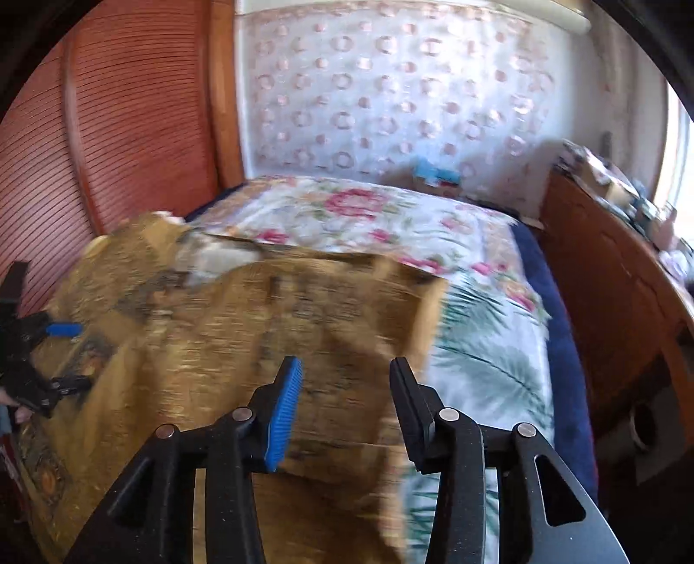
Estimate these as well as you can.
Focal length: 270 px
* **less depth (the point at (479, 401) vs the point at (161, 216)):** point at (479, 401)
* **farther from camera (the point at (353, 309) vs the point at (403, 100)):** point at (403, 100)
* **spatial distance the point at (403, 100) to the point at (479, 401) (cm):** 192.8
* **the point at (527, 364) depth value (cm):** 20.8
